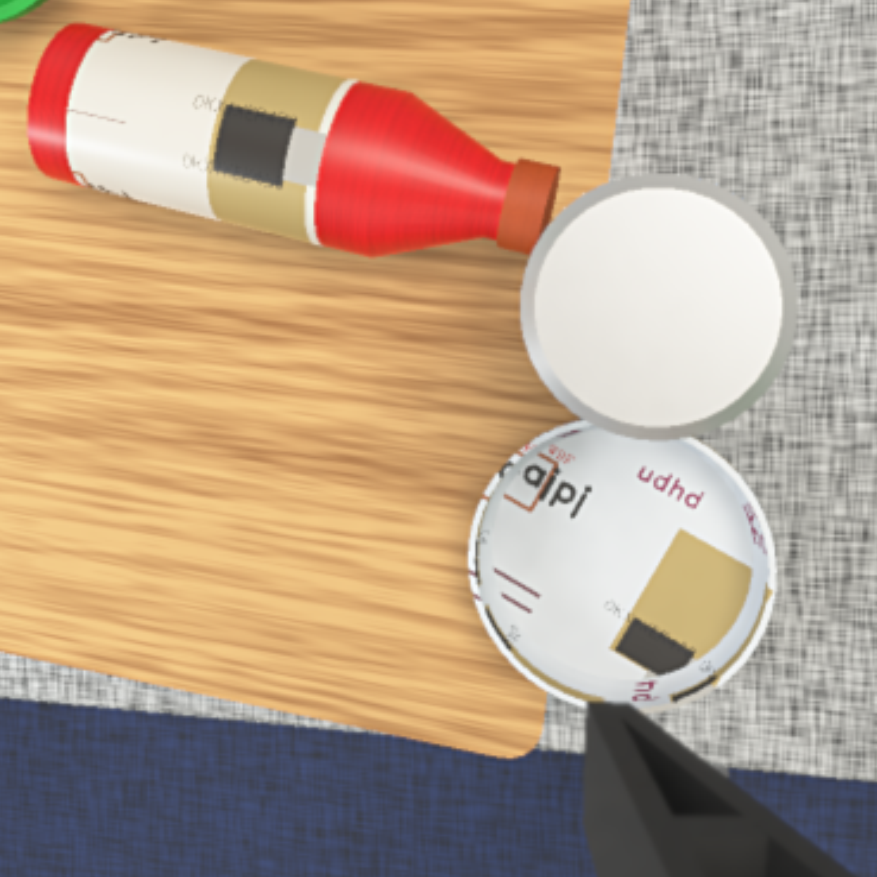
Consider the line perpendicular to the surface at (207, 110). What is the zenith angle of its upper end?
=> 14°.
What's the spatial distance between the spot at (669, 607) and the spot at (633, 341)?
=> 15.5 cm.
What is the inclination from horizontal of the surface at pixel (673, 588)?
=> 0°.
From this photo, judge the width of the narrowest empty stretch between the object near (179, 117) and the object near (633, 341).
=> 0.6 cm.
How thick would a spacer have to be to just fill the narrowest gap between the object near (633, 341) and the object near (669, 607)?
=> 0.7 cm.
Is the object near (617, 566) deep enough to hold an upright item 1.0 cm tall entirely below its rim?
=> Yes.
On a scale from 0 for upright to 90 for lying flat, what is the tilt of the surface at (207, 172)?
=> 63°.
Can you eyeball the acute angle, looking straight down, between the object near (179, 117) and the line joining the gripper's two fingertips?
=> 15°.
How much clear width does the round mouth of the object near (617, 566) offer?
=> 9.5 cm.
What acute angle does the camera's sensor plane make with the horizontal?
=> 13°.
